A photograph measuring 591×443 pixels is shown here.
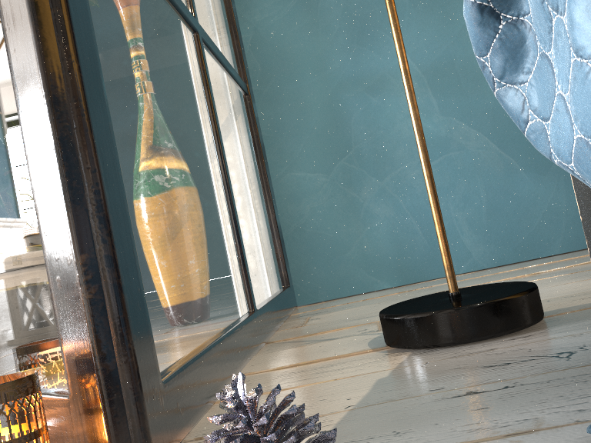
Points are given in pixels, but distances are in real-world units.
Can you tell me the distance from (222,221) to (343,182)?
82 centimetres

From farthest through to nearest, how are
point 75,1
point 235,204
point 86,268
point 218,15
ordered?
point 218,15
point 235,204
point 75,1
point 86,268

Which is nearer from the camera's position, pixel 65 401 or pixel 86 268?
pixel 86 268

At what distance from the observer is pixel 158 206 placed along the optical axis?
2.72 ft

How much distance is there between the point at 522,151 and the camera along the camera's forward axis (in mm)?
1924

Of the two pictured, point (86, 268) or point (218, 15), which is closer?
point (86, 268)

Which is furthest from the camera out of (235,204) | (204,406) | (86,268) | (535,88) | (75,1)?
(235,204)

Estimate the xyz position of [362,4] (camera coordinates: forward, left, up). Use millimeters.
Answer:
(1974, -195, 633)

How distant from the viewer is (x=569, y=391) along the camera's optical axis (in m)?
0.60

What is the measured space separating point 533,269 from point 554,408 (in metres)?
1.17

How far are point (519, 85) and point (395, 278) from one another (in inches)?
60.4

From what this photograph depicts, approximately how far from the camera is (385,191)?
1.96 metres

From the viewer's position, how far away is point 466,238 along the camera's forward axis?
1.93 metres

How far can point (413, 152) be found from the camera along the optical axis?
1.95 m

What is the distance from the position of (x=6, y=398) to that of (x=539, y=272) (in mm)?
1290

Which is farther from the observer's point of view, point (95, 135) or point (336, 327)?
point (336, 327)

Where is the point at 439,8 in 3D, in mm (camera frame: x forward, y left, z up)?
(1953, -417, 617)

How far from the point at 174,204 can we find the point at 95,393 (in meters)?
0.34

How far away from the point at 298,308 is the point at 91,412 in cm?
133

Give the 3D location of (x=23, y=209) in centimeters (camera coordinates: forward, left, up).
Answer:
(72, 29, 1)

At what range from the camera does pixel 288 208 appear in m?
1.98

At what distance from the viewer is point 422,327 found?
3.01ft

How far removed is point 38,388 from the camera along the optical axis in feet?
2.09
